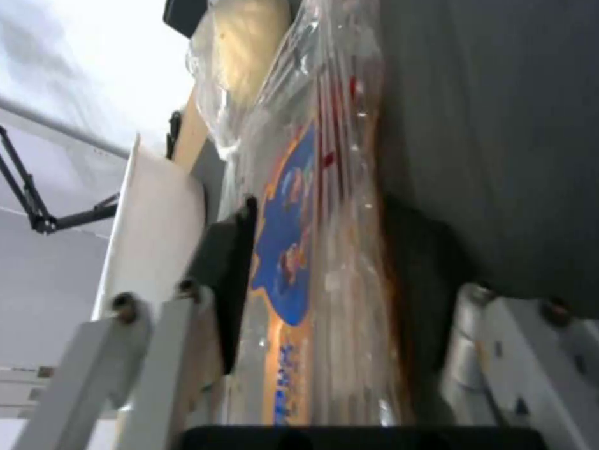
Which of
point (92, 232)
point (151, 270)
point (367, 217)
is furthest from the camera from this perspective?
point (92, 232)

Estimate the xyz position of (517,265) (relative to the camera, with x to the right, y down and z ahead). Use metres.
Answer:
(0.066, 0.009, 0.093)

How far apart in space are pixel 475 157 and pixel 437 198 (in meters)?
0.017

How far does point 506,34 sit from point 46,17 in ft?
2.651

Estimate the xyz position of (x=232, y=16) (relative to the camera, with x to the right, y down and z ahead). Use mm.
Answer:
(-54, -125, 247)

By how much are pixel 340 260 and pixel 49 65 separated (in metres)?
0.858

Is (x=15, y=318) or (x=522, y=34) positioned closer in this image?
(x=522, y=34)

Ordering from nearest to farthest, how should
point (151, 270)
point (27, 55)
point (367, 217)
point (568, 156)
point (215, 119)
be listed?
1. point (568, 156)
2. point (367, 217)
3. point (215, 119)
4. point (151, 270)
5. point (27, 55)

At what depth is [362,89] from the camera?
5.61 inches

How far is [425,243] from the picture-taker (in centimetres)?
11.2

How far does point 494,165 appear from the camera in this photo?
0.343 ft

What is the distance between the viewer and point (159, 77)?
0.717m

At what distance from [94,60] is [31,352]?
0.649 meters

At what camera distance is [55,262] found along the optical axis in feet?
3.277

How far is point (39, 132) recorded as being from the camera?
0.798 meters

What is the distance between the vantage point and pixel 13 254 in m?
0.942

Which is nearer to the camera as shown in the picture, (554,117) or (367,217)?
(554,117)

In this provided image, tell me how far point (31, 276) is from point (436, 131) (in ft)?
3.982

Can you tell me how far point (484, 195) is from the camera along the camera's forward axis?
0.105 metres

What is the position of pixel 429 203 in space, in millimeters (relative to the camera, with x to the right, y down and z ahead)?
(51, -6, 122)

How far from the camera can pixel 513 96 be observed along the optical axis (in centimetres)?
10.3

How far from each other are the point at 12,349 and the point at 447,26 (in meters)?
1.162

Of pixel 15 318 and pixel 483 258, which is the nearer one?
pixel 483 258
